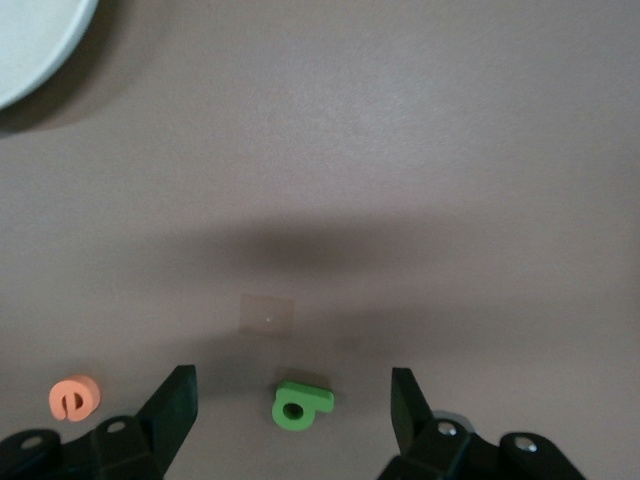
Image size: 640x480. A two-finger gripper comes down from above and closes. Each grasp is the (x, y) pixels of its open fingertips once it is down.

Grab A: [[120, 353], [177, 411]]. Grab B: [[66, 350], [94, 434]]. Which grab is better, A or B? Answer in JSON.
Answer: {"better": "B", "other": "misses"}

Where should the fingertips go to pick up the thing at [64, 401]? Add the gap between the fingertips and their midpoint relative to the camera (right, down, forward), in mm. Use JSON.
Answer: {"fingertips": [[54, 362], [109, 422]], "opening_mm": 47, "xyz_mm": [-140, 88, 222]}

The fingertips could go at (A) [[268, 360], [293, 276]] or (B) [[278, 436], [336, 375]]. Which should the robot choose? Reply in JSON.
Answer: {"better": "B", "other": "misses"}

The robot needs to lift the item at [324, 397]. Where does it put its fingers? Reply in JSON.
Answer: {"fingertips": [[291, 441], [313, 368]]}

